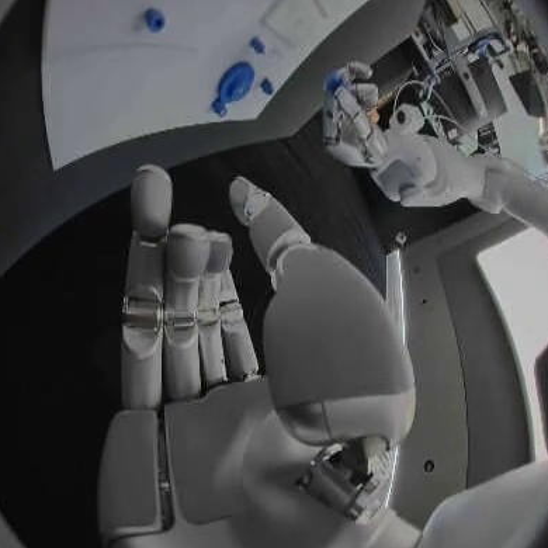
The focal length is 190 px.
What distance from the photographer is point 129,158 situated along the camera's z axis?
0.649 feet

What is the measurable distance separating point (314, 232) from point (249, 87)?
113.8cm

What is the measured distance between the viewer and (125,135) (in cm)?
15.5

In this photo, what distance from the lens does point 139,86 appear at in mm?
119

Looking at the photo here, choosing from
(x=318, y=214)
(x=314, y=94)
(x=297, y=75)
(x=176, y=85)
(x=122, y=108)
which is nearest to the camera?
(x=122, y=108)

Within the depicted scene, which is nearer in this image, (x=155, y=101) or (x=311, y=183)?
(x=155, y=101)

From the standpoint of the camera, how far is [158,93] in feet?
0.47

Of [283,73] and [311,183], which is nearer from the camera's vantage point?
[283,73]

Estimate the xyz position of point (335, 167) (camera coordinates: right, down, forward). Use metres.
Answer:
(0.745, -1.012, 2.078)

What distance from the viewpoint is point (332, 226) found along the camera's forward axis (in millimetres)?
1560

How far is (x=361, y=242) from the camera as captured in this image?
6.602 feet

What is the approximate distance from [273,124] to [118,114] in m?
0.46

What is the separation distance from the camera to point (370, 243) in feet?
7.34

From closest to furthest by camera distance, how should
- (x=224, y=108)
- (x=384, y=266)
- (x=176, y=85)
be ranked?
(x=176, y=85) → (x=224, y=108) → (x=384, y=266)

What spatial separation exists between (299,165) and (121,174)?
1462mm

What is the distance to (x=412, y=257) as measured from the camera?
238.4cm

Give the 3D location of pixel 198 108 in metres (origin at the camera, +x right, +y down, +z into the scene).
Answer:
(-0.106, -0.193, 0.220)

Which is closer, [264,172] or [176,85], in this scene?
[176,85]

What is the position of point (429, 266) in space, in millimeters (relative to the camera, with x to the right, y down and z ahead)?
(2079, -71, 2060)

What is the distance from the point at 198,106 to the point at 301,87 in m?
0.30

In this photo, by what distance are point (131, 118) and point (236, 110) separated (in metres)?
0.21

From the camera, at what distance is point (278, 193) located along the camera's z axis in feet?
3.79

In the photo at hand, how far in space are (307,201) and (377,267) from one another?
1399 millimetres
